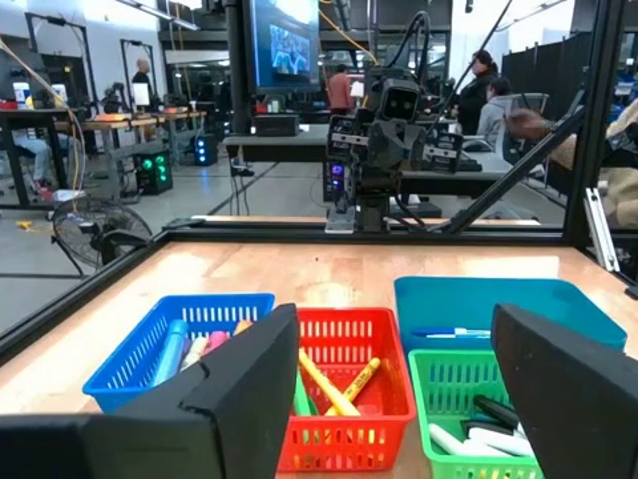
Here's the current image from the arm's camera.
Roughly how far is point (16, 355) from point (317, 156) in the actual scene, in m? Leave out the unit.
0.797
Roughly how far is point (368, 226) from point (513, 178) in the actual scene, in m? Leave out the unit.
0.257
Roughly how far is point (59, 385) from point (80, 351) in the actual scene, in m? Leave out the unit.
0.055
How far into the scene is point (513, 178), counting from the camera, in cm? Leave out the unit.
69.4
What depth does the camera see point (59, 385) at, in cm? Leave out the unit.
39.5
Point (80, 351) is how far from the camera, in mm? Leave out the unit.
446
